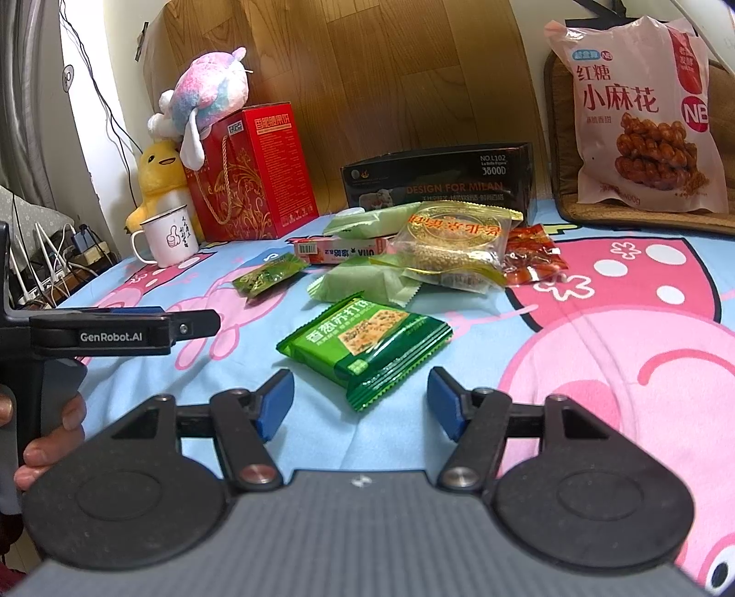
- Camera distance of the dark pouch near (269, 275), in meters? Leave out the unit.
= 0.31
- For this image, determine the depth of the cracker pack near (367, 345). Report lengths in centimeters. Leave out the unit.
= 17
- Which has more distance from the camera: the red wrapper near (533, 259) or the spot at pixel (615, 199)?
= spot at pixel (615, 199)
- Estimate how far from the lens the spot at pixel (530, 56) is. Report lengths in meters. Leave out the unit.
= 0.32
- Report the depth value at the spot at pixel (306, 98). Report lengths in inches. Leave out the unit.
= 19
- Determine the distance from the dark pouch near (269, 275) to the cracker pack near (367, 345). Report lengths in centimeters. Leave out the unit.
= 17
